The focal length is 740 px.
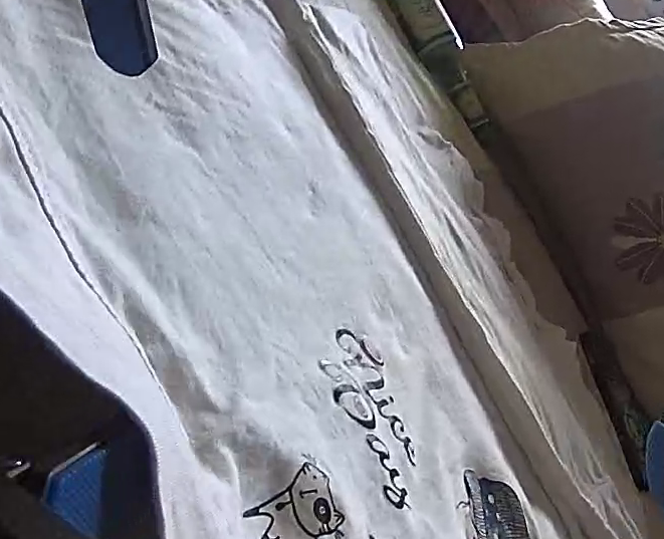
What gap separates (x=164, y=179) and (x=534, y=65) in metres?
0.613

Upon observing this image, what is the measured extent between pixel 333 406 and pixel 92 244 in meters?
0.109

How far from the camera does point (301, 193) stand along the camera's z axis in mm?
346

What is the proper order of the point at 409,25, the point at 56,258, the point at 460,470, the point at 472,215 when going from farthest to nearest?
the point at 409,25 > the point at 472,215 > the point at 460,470 > the point at 56,258

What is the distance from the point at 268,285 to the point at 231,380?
0.059 meters

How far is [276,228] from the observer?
31.1cm

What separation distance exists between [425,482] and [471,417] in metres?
0.075

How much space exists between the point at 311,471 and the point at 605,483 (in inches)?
12.06

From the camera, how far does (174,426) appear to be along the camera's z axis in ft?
0.654

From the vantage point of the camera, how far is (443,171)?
574 mm

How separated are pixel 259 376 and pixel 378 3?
0.551m

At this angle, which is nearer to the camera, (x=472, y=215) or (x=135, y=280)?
(x=135, y=280)

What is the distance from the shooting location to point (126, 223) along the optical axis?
0.757 feet

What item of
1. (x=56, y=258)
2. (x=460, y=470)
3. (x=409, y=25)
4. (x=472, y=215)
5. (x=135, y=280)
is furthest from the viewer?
(x=409, y=25)

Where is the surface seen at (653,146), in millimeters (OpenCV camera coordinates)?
(335, -129, 728)

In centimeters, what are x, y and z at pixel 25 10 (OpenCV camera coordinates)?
(-10.9, -8.9, 23.6)

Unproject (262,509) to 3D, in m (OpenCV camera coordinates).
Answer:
(-0.022, 0.072, 0.217)

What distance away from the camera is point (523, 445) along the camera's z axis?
0.404 meters

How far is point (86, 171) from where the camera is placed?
0.745ft

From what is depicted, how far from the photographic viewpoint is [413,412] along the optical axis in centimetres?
32.6

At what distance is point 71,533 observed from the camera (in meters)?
0.075
